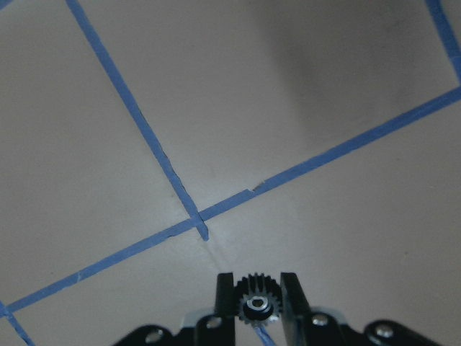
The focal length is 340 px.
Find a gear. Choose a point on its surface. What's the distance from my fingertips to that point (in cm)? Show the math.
Where the fingertips would meet: at (256, 293), depth ~ 16.0 cm
Gear: at (258, 293), depth ~ 14.9 cm
Forward = object depth - fingertip depth = 14.9 - 16.0 = -1.1 cm
Right of the fingertips ~ 0.0 cm
Down from the fingertips ~ -0.4 cm
Total distance = sqrt(forward**2 + right**2 + down**2) = sqrt((-1.1)**2 + 0.0**2 + (-0.4)**2) = 1.2 cm
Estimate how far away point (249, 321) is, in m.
0.15
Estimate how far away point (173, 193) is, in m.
0.30
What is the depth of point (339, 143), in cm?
27.8
